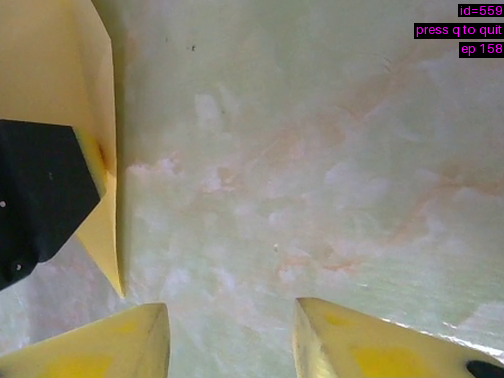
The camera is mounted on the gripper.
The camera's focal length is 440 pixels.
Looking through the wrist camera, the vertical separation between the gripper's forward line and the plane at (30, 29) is 3.7 centimetres up.
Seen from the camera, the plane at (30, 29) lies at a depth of 21.5 centimetres.
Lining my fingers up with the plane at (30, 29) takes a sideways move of 9.7 centimetres left.
